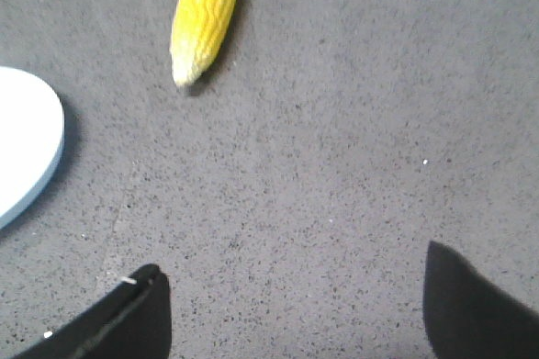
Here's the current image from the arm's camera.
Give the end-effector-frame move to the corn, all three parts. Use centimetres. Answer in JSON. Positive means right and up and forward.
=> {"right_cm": -8.0, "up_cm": 6.4, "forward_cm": 32.1}
